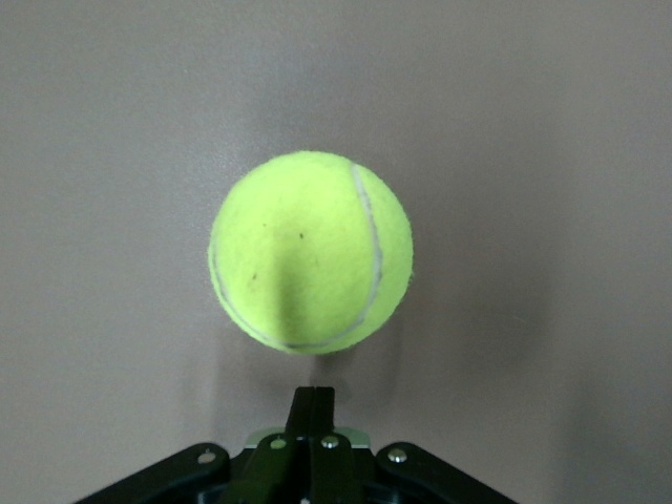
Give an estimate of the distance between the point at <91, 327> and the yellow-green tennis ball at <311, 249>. roughly 11.6 centimetres
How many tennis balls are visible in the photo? One tennis ball
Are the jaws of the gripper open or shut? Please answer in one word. Shut
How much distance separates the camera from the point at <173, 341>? roughly 16.6 centimetres
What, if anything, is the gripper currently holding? The gripper is not holding anything.
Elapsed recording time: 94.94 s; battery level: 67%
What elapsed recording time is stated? 94.94 s
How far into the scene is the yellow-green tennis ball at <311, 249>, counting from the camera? roughly 10.6 centimetres
